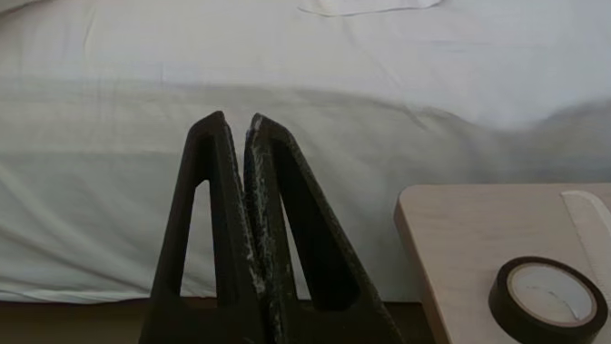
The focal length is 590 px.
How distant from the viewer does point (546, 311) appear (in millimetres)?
356

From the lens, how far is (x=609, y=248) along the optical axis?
16.46 inches

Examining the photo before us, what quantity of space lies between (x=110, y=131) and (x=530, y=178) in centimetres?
33.3

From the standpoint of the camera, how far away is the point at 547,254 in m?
0.41

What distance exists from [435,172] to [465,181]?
2.6 cm

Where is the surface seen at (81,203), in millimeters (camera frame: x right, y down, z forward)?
(-189, 27, 470)

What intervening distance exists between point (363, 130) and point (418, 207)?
0.243 ft

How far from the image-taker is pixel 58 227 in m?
0.48

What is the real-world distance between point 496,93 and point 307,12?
0.16 m

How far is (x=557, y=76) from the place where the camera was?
1.562 ft

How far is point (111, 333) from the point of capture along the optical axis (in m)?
0.71

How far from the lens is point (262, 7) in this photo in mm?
486

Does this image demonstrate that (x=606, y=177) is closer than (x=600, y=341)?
No

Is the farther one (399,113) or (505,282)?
(399,113)

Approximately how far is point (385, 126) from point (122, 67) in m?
0.21

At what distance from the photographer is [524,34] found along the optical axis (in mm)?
488

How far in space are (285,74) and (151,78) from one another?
10.2 centimetres

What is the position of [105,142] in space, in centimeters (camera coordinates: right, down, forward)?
(-15.9, -2.4, 44.5)

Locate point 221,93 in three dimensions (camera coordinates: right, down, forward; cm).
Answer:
(-6.5, -6.0, 44.0)

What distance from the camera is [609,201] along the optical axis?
1.491ft
